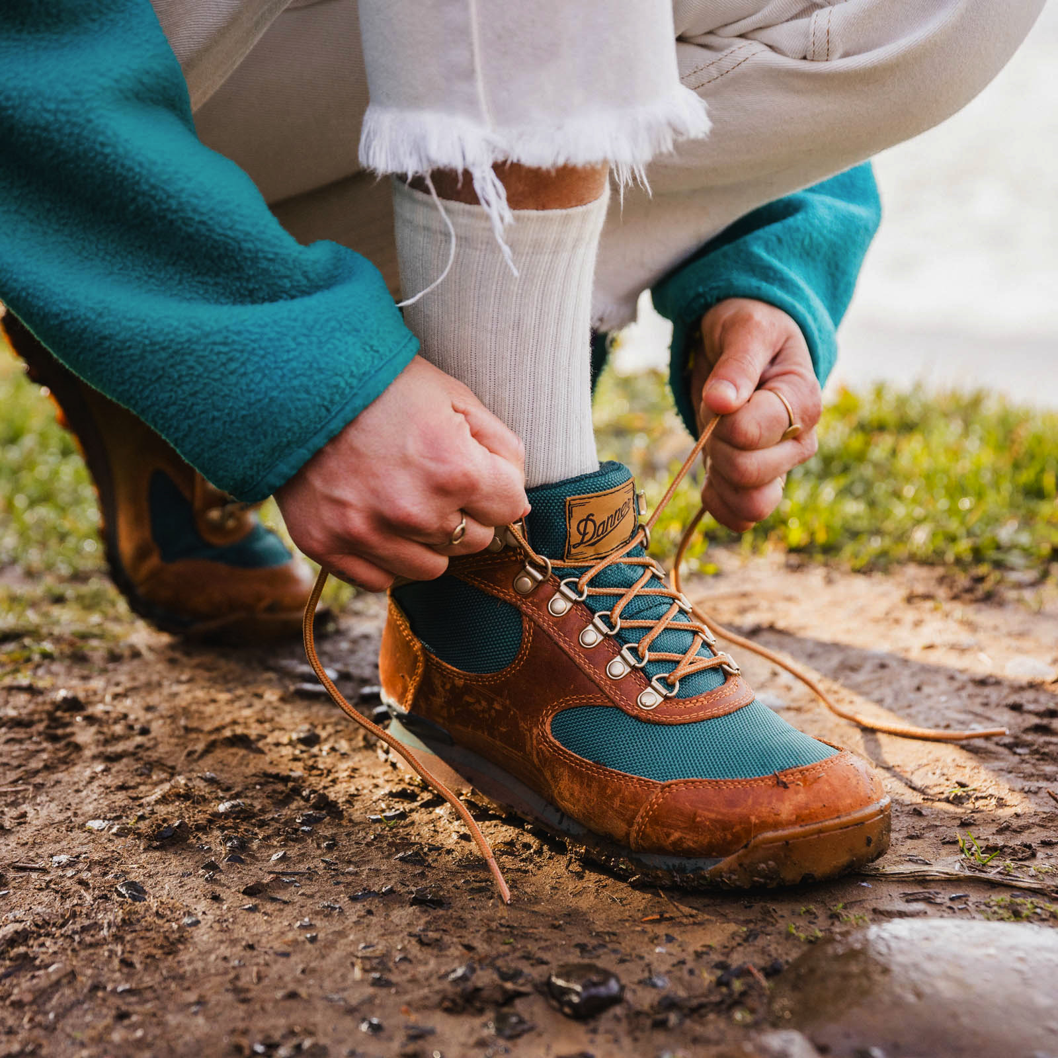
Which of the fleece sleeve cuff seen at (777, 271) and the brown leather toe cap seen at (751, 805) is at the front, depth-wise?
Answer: the brown leather toe cap
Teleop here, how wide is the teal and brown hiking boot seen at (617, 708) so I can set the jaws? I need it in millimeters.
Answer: 119 millimeters
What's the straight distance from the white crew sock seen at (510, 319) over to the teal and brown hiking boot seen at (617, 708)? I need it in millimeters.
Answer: 177 millimeters
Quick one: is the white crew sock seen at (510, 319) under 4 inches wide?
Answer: yes
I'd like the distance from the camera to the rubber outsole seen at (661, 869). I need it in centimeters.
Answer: 65.3 centimeters
